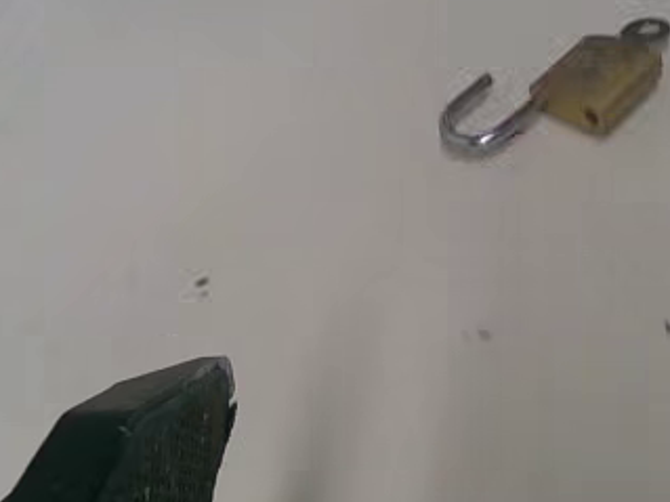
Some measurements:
Depth reading at the surface at column 490, row 66, in m? Answer in JSON.

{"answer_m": 0.210}

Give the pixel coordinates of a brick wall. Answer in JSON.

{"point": null}

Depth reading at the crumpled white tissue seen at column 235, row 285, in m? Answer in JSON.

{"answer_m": null}

